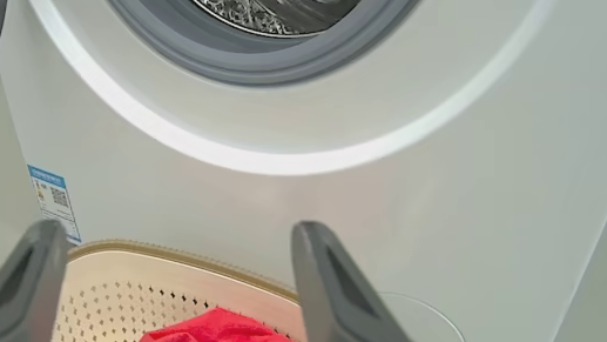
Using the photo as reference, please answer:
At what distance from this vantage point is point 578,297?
0.753 m

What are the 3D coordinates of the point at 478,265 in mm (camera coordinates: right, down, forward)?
(134, 75, 493)

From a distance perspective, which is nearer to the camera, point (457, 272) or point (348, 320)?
point (348, 320)

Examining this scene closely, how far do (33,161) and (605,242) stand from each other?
2.423ft

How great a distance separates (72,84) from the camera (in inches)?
22.15

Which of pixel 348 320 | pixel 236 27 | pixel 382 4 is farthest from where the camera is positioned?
pixel 236 27

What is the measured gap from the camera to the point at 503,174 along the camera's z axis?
44.8cm

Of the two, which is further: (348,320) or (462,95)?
(462,95)

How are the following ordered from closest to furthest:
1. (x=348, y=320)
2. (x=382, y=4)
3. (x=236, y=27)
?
1. (x=348, y=320)
2. (x=382, y=4)
3. (x=236, y=27)

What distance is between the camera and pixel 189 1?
0.538m

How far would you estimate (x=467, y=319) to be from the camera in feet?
1.723

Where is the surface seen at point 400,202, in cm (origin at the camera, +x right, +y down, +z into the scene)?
(7.4, 2.6, 48.9)

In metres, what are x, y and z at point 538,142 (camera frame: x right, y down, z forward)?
(0.150, -0.017, 0.429)

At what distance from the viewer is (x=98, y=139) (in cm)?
58.5

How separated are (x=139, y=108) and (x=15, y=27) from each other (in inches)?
6.23

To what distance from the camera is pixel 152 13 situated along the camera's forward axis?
51.9 cm

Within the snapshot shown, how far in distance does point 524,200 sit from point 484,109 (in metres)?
0.074

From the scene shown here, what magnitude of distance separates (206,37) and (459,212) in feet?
0.847

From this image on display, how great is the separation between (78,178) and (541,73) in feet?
1.520

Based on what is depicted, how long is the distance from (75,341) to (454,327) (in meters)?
0.362

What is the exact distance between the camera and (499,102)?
1.391 feet

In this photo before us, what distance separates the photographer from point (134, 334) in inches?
22.76

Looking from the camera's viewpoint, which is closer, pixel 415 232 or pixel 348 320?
pixel 348 320
